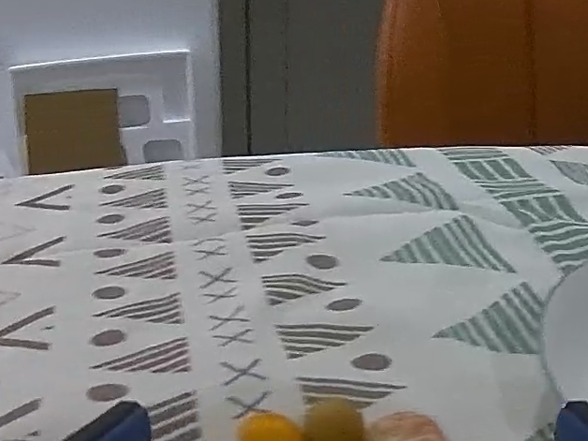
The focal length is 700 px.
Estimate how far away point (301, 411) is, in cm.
29.6
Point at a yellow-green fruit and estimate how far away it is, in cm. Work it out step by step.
Position in the image: (333, 424)
Edges: (303, 425), (364, 429)
Size in the image = √((364 - 303)² + (429 - 425)²) = 61 px
True size ≈ 2.4 cm
Distance = focal length × true size / size in the image = 700 × 2.4 / 61 = 27.5 cm
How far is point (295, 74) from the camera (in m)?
1.724
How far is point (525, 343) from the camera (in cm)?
34.9
